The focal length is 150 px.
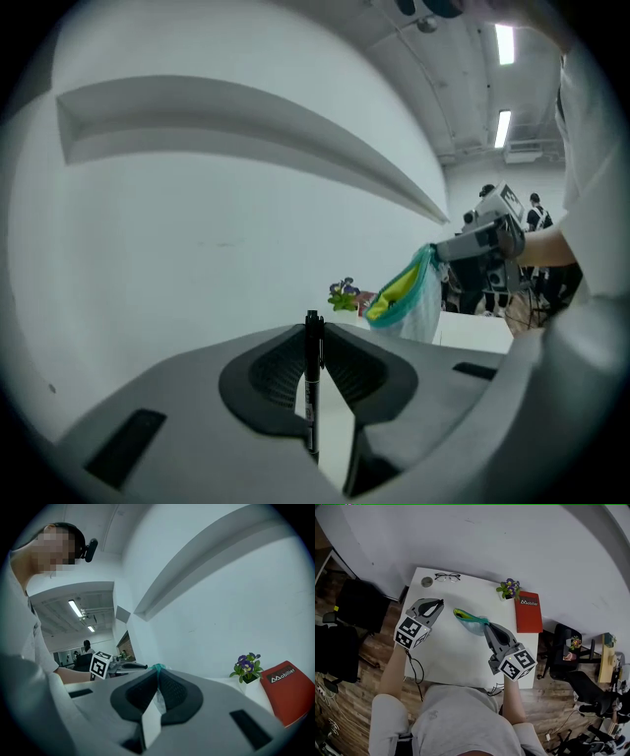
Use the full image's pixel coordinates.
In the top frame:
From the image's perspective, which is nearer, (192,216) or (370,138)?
(192,216)

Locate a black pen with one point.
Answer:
(313, 386)

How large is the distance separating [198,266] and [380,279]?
0.99 meters

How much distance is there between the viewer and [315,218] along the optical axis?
0.61 metres

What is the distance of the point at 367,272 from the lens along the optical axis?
0.85 metres

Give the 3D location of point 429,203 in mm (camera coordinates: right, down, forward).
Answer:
(1507, -637, 1595)

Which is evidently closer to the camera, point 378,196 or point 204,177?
point 204,177

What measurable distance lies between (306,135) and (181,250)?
0.63 metres

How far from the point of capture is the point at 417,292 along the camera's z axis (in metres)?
0.14

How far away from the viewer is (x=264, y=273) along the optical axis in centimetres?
48.5

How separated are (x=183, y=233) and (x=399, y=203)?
1.44 metres

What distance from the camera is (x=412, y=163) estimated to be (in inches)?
41.10

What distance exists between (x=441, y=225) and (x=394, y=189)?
2.88 metres

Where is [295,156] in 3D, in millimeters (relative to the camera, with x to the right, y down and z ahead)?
(-77, -397, 548)

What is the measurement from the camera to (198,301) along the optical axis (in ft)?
1.18

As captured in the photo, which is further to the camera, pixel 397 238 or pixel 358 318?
pixel 397 238

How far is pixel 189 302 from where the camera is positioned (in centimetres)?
34.4

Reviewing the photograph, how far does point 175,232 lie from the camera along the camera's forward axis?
0.32 m

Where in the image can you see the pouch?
(406, 292)
